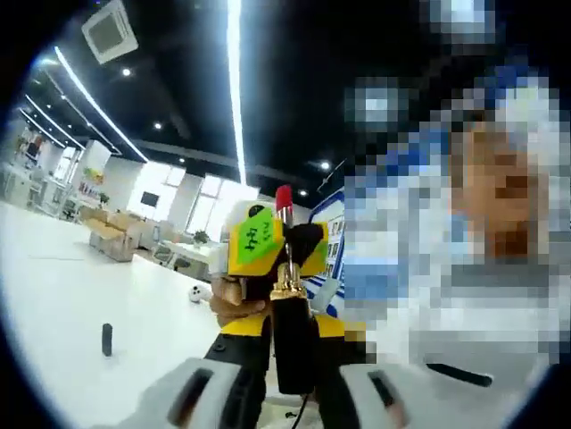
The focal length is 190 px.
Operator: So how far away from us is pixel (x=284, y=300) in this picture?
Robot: 9.6 cm.
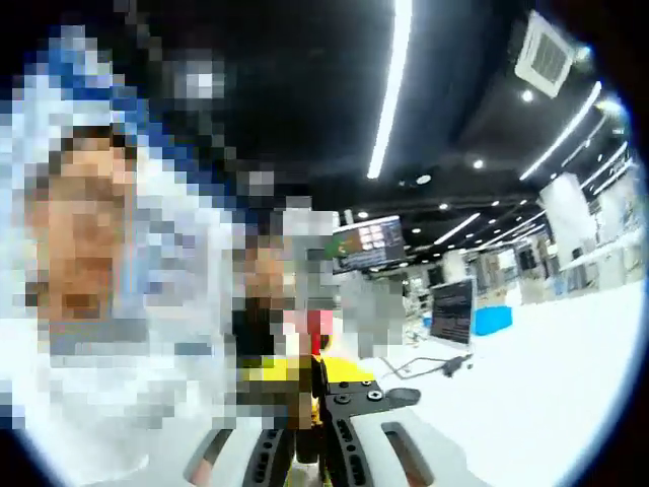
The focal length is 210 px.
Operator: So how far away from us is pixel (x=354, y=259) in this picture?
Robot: 170.2 cm.
